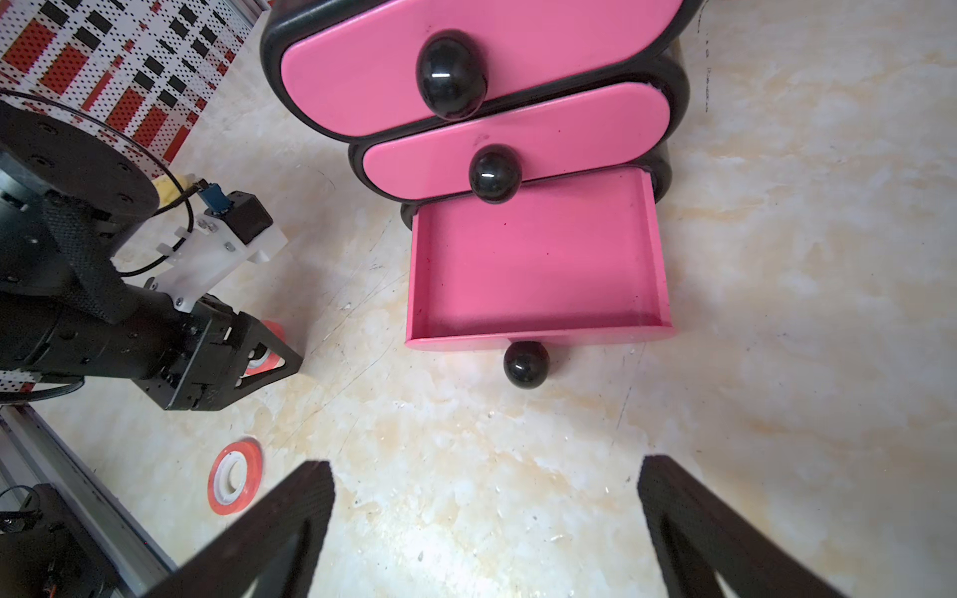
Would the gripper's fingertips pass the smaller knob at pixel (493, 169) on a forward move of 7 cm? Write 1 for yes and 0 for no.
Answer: 0
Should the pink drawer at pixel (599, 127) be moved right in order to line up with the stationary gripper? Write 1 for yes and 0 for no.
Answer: 0
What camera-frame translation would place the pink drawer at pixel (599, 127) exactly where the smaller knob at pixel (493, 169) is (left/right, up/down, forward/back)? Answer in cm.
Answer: Left: 5.5 cm, down: 1.6 cm, forward: 1.1 cm.
